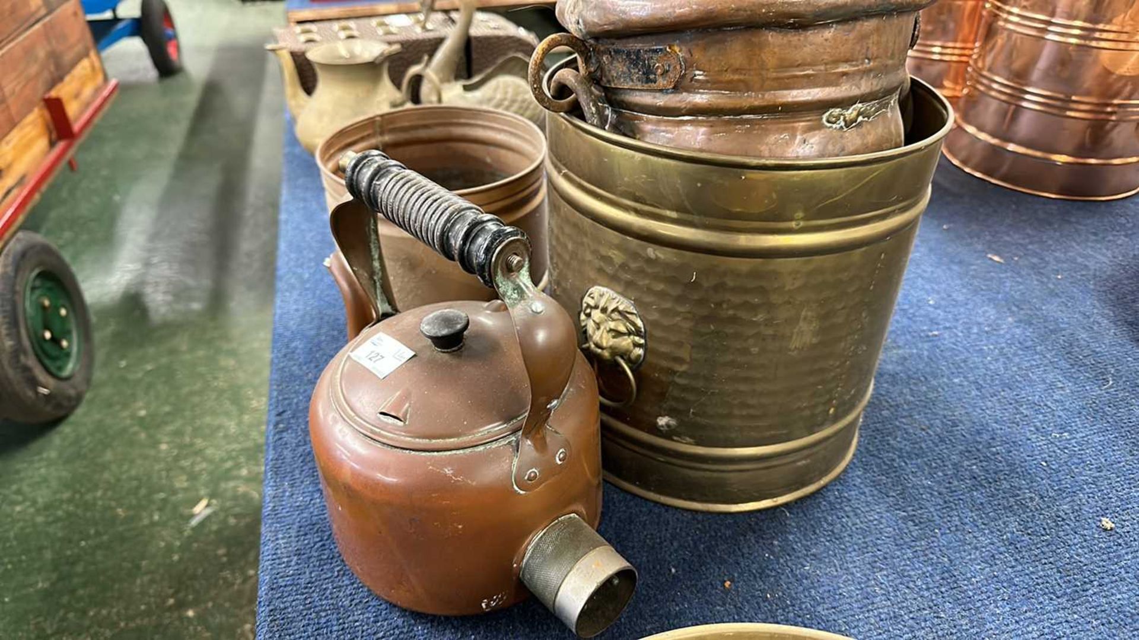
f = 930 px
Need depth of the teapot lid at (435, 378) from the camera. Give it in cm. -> It's roughly 62.3cm from the lens.
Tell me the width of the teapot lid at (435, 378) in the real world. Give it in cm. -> 13.0cm
